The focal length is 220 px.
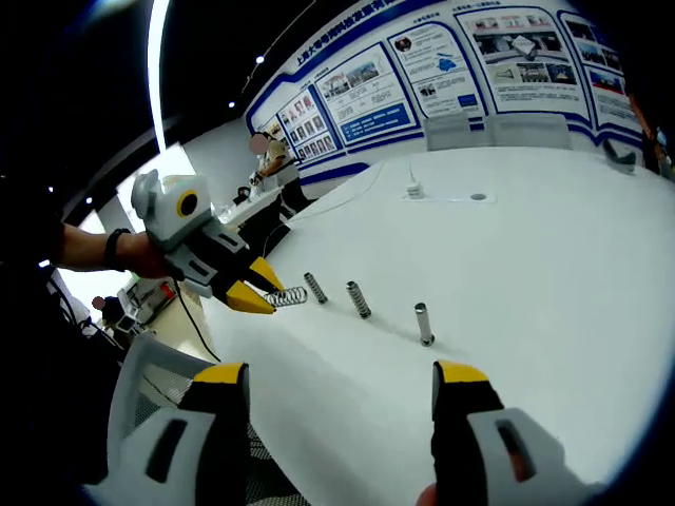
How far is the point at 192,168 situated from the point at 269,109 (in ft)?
6.407

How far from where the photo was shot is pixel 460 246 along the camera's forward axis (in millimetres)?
329

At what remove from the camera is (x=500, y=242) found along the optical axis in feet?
0.950

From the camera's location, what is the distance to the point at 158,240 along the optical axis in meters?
0.166

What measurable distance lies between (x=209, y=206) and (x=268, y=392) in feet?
0.797

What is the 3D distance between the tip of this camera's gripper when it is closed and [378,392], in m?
0.109

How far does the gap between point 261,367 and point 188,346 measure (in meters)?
2.411

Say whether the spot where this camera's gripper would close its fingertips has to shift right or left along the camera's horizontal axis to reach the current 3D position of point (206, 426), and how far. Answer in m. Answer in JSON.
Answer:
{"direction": "left", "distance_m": 0.048}

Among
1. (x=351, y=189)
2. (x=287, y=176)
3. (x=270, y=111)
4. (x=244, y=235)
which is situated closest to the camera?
(x=244, y=235)

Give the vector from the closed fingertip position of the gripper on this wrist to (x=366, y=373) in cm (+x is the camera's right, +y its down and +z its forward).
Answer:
(2.3, 6.3, 9.8)

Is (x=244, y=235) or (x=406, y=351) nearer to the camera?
(x=406, y=351)

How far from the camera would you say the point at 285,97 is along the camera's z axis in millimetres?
2792

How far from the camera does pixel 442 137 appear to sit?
1.603 m

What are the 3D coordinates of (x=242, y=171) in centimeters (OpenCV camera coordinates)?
(-217.1, -195.7, 420.7)

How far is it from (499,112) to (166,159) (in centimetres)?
531.3

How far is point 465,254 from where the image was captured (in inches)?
12.12

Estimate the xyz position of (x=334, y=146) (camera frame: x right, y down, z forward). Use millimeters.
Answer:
(-101, -1662, 2900)

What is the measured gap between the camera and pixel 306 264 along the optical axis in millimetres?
498

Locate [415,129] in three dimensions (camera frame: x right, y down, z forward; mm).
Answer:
(775, -1401, 1965)

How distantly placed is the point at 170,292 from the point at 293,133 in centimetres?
388.6

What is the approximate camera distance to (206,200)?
200mm

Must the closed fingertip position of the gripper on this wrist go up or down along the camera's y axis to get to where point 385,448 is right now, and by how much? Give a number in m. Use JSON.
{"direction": "down", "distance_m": 0.107}

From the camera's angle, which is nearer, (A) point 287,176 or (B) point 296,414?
(B) point 296,414

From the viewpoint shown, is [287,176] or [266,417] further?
[287,176]

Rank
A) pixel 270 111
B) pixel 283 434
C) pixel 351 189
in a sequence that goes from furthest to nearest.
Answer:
pixel 270 111 → pixel 351 189 → pixel 283 434

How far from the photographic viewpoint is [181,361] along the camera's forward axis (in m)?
0.265

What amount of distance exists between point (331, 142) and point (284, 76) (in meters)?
1.447
